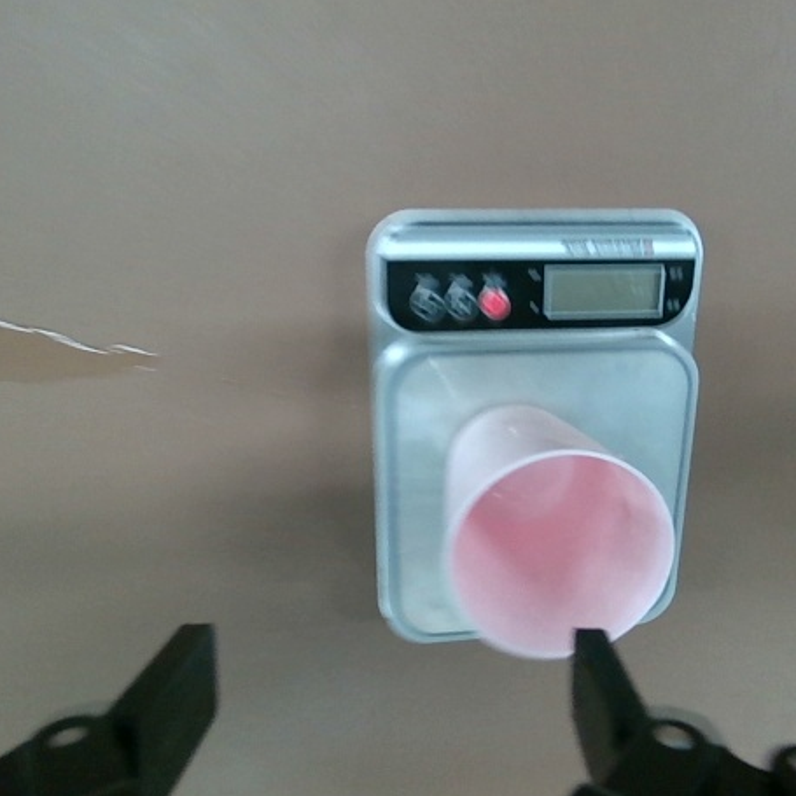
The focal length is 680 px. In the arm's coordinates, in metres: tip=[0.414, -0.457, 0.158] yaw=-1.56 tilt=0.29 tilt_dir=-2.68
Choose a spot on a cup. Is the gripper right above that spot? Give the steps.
Cup: at (557, 539)
Spot straight below the gripper: (369, 402)
Gap right in the image ~ 0.081 m
Gap up in the image ~ -0.056 m
Image right, in the arm's axes = (cos(yaw), sin(yaw)) = (cos(-1.56), sin(-1.56)) = (0.011, -1.000)
Image up, in the arm's axes = (-sin(yaw), cos(yaw)) = (1.000, 0.011)
Move = gap right * image right + gap up * image up = 0.081 * (0.011, -1.000) + (-0.056) * (1.000, 0.011) = (-0.055, -0.082) m
Target = tip + move = (0.414, -0.457) + (-0.055, -0.082) = (0.359, -0.539) m
Length of the move = sqrt((-0.055)**2 + (-0.082)**2) = 0.099 m
Lined up (within 0.02 m)? 0.099 >= 0.02, so no
